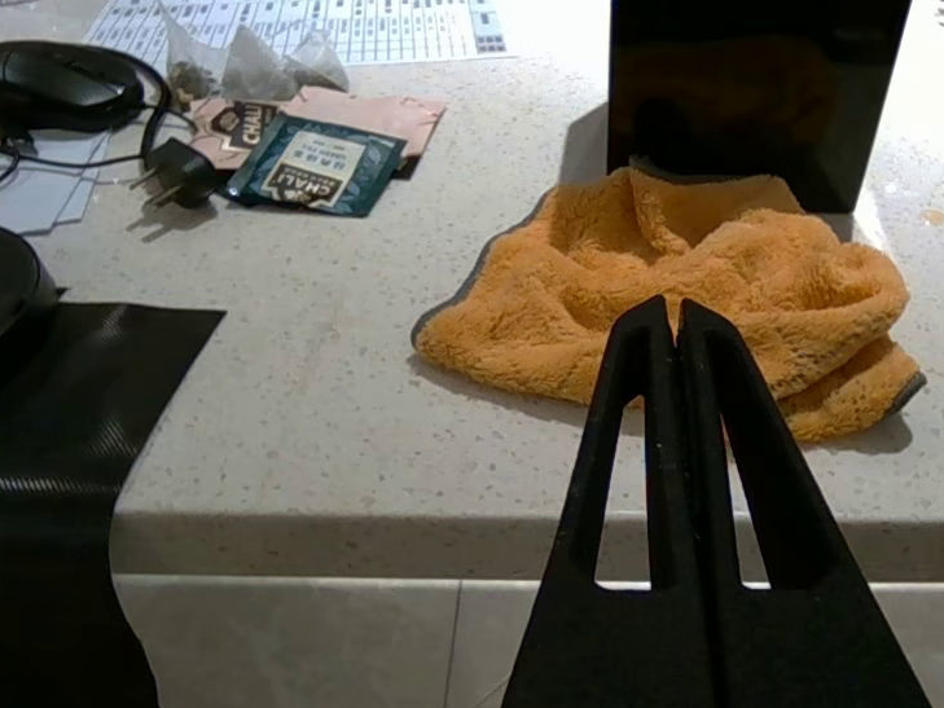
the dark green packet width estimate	2.9 inches
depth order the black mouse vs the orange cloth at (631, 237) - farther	the black mouse
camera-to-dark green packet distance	17.9 inches
